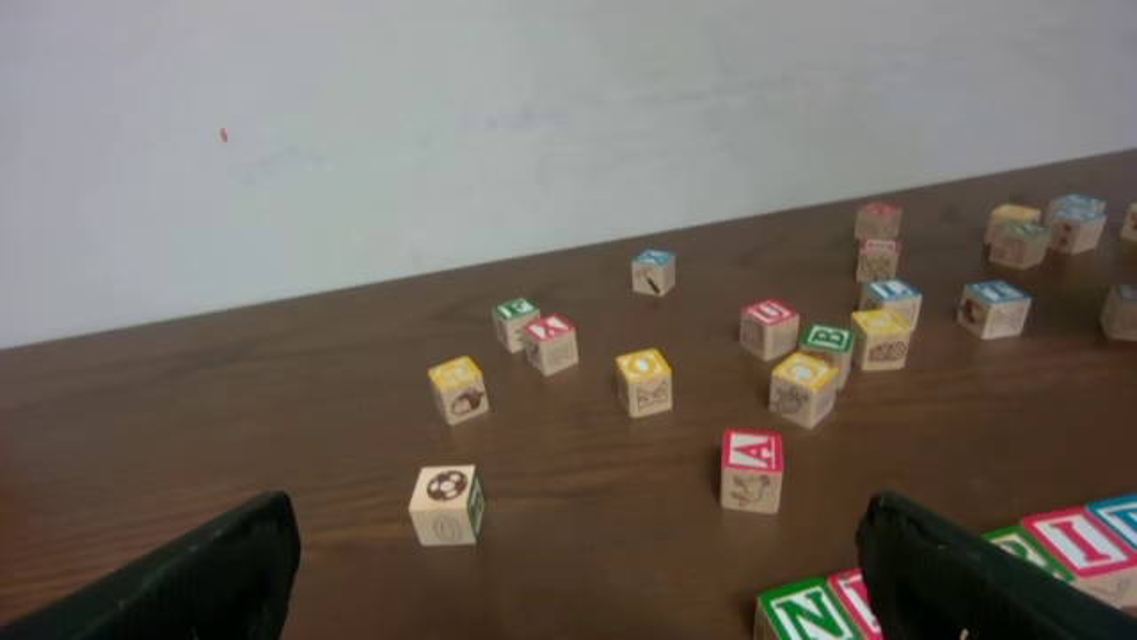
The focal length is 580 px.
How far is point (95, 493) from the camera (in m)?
0.37
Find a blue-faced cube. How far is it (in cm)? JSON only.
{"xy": [652, 265], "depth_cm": 51.2}
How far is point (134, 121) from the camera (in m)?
0.51
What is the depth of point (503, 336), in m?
0.47
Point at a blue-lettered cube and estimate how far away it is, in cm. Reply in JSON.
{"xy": [894, 296], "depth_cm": 42.1}
